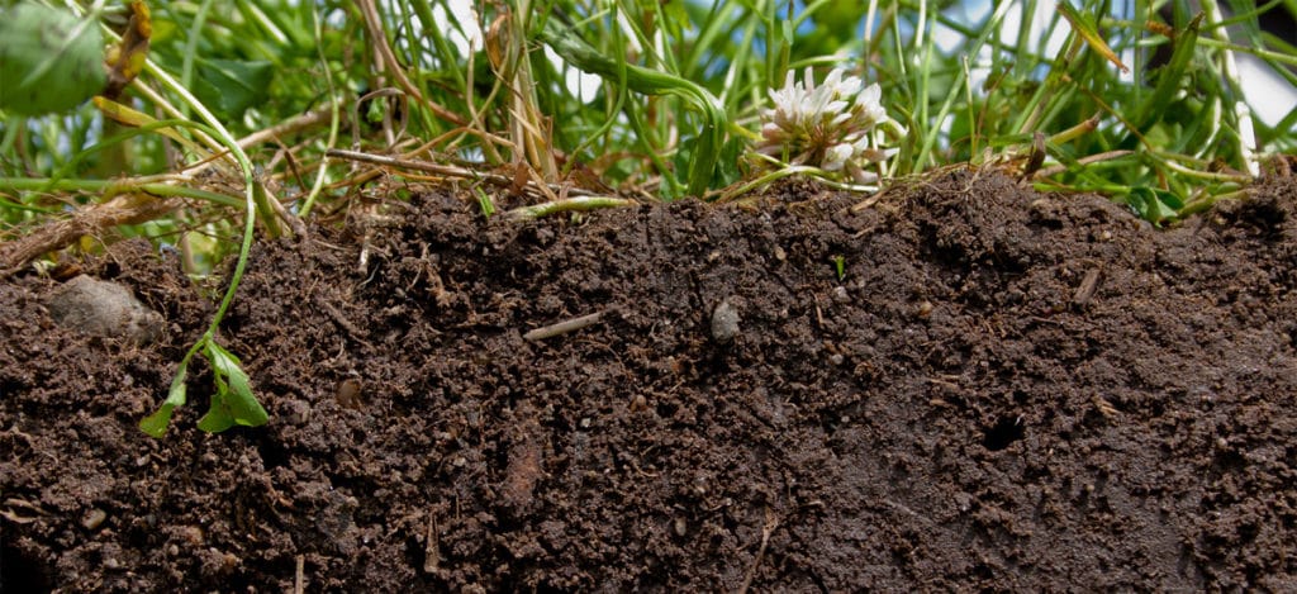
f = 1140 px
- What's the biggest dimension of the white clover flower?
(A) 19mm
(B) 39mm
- (A) 19mm
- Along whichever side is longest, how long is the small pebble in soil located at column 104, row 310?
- 15mm.
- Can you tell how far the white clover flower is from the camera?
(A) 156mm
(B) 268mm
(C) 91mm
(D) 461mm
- (A) 156mm
